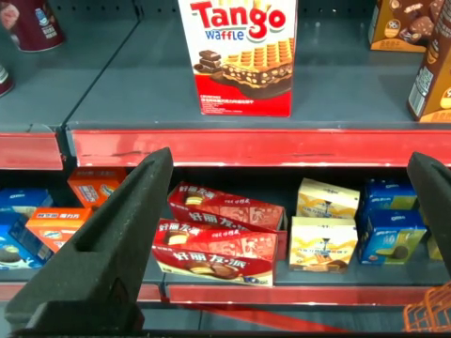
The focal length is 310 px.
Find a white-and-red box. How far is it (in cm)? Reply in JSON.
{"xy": [240, 31], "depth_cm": 30.4}
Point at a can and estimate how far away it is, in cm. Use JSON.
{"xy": [26, 17], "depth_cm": 46.1}
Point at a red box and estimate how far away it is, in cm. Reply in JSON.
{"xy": [210, 248], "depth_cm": 57.3}
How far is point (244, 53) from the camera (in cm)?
31.9
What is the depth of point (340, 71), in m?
0.436
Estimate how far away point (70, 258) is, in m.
0.072
